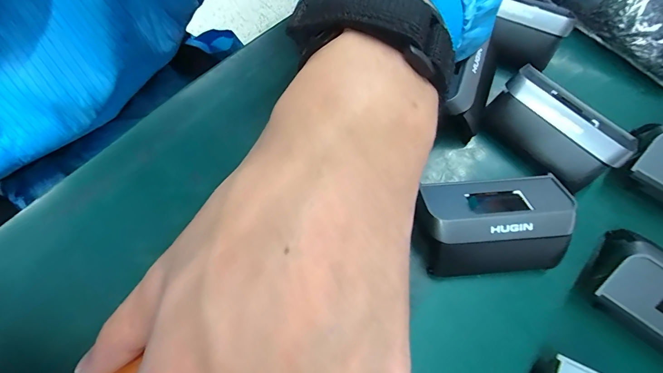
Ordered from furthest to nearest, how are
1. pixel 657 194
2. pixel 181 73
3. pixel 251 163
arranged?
pixel 181 73
pixel 657 194
pixel 251 163

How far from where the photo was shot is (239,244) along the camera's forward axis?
0.093 metres

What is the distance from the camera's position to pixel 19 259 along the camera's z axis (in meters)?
0.166

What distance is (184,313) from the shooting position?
8.8 cm

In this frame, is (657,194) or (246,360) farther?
(657,194)

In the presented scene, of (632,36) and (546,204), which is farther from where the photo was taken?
(632,36)

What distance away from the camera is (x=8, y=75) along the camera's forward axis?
199 mm

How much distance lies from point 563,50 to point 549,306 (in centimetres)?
19.4

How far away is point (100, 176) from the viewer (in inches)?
7.33

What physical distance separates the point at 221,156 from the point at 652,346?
0.242 m

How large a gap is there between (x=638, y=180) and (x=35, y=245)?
1.073 feet

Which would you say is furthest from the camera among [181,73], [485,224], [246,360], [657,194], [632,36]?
[181,73]

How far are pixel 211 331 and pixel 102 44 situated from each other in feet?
0.654

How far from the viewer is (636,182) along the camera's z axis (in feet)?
0.604

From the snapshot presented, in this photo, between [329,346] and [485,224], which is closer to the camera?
[329,346]

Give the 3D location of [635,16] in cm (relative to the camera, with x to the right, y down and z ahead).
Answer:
(19.6, -11.0, 21.1)

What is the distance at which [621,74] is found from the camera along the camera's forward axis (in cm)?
23.2

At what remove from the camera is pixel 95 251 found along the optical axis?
0.556ft

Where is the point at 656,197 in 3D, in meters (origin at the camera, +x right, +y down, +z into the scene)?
(0.183, 0.006, 0.184)

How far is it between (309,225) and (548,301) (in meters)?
0.152

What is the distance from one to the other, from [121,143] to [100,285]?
81 mm

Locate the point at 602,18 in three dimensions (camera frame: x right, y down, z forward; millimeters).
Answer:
(183, -114, 221)

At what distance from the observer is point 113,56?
0.669 feet
